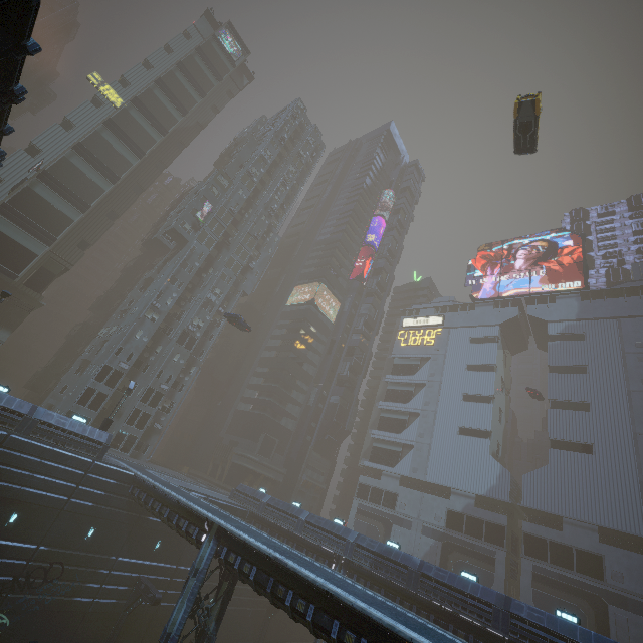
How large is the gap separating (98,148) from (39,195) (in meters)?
10.3

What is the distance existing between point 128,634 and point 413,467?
138ft

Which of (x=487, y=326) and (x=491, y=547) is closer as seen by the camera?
(x=491, y=547)

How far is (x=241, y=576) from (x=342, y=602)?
587 centimetres

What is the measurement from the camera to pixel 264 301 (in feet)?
248

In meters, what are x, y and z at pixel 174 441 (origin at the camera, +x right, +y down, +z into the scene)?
(-29.06, 23.70, 63.47)

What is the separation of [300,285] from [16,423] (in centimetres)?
5935

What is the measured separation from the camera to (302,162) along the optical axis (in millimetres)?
69688

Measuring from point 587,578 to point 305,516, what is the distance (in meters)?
33.4

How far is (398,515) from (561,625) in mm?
34573

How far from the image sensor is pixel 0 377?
66500 mm

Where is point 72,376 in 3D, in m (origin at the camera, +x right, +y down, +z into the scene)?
(-34.85, 7.67, 45.06)

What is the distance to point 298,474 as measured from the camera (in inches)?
2354

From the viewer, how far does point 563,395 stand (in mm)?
48406

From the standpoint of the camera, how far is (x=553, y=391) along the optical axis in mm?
49469

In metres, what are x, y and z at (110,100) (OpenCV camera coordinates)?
(-30.59, -31.90, 46.50)

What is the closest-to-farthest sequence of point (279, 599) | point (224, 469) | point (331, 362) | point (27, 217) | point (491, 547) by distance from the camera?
point (279, 599) → point (27, 217) → point (491, 547) → point (224, 469) → point (331, 362)

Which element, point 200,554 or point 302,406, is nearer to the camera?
point 200,554

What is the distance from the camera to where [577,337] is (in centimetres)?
5228

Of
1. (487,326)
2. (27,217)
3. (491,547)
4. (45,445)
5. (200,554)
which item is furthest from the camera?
(487,326)

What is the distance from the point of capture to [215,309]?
168ft

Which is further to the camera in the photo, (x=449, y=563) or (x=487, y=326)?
(x=487, y=326)

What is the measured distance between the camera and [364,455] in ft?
211
